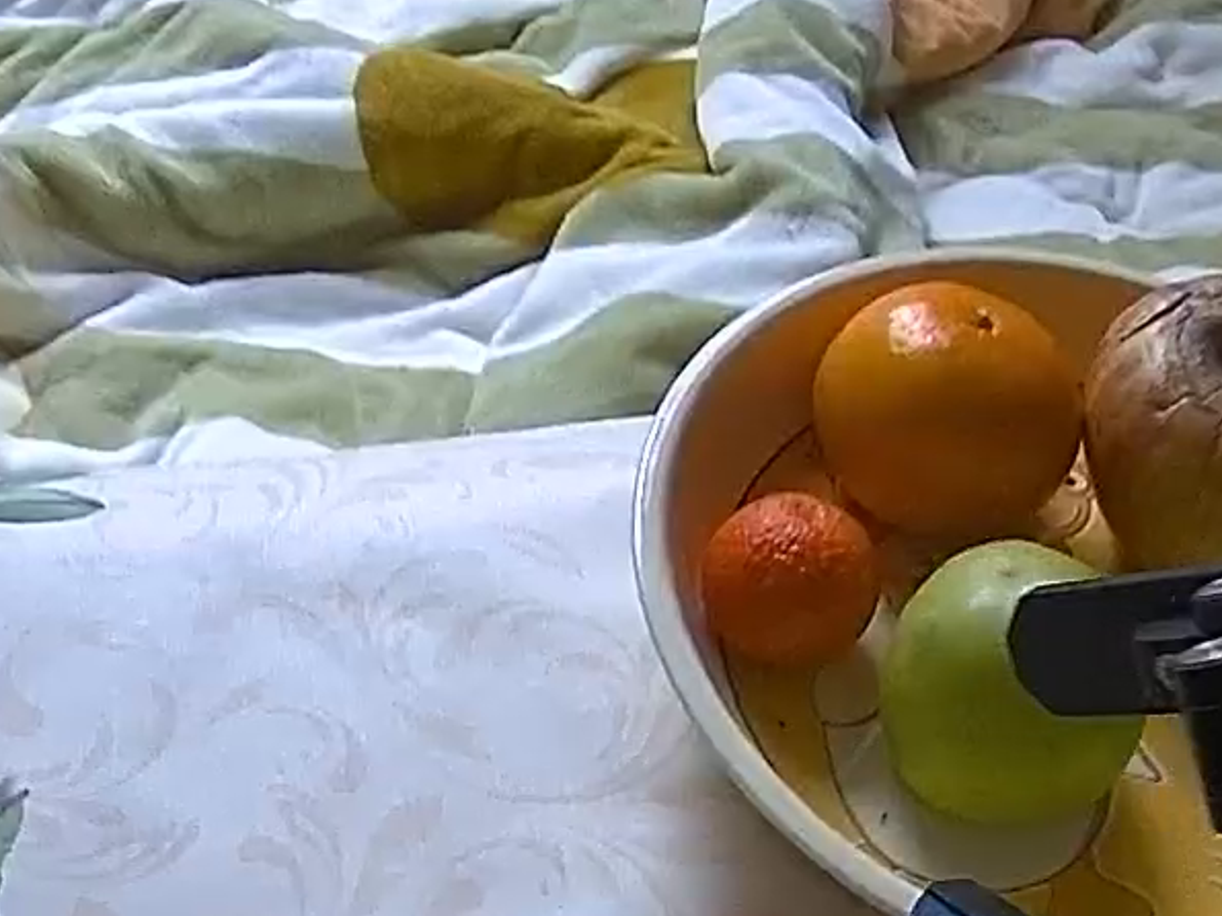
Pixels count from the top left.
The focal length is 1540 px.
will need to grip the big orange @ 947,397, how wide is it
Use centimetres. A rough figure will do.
approximately 6 centimetres
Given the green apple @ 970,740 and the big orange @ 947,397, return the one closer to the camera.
the green apple
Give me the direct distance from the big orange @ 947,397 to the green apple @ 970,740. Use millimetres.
approximately 78 millimetres
